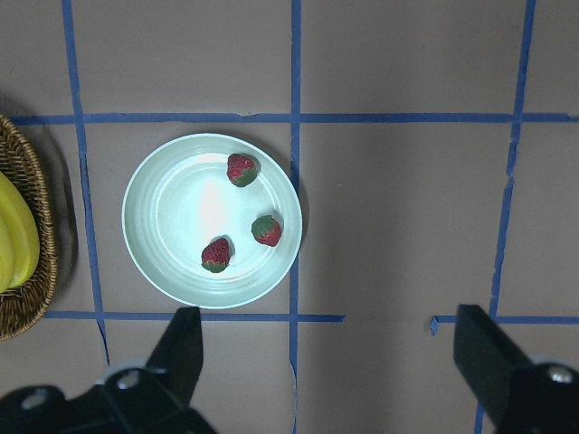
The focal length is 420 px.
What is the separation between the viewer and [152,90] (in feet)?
1.476

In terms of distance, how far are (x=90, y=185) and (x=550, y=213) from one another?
20.39 inches

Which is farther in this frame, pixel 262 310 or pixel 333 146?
pixel 262 310

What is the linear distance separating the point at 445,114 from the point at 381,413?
0.376 meters

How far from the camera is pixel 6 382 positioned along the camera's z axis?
539 millimetres

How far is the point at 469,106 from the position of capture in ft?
1.471

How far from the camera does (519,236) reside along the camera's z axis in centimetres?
48.2

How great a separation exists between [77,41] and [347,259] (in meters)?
0.374

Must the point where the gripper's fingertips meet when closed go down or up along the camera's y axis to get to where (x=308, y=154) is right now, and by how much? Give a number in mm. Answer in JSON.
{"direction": "up", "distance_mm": 105}

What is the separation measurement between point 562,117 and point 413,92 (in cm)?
16.2

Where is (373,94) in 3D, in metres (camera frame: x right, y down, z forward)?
(0.081, -0.128, 0.447)

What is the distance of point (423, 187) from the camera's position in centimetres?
47.0

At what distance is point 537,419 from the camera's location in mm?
81

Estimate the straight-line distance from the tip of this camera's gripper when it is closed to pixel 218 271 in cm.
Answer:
32.8

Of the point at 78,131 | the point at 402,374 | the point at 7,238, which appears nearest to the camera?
the point at 7,238

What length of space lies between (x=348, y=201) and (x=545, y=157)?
0.219 meters

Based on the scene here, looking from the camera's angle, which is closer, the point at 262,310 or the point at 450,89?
the point at 450,89

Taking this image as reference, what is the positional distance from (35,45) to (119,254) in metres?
0.240

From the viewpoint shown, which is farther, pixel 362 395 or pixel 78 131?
pixel 362 395

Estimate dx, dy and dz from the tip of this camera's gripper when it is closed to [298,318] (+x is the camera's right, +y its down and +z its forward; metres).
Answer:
(-0.009, 0.086, 0.352)

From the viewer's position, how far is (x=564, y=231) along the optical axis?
1.576ft

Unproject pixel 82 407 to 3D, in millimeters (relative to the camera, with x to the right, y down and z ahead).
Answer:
(-50, 45, 98)

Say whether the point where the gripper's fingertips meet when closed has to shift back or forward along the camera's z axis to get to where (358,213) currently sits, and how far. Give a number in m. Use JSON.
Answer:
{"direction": "forward", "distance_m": 0.319}

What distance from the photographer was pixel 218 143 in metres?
0.445

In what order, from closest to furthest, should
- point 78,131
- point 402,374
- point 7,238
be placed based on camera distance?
point 7,238
point 78,131
point 402,374

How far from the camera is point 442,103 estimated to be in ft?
1.470

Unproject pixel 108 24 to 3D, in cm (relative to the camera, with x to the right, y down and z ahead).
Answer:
(-19.4, -19.7, 43.5)
